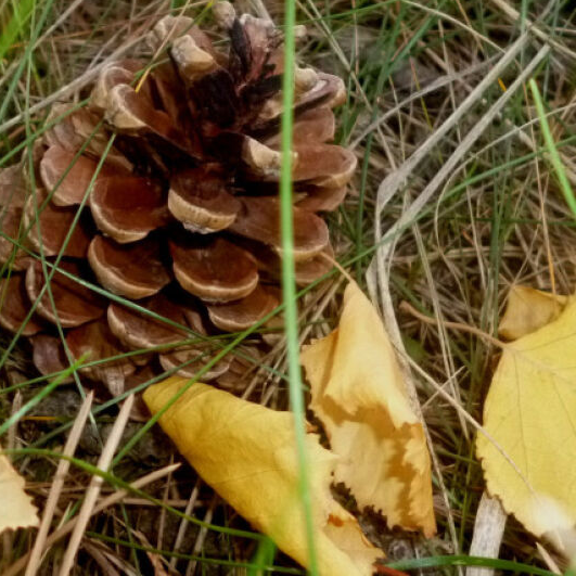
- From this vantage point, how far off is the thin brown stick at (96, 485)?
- It's about 7.2 in away.
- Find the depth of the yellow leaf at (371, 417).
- It's about 7.8 in away.
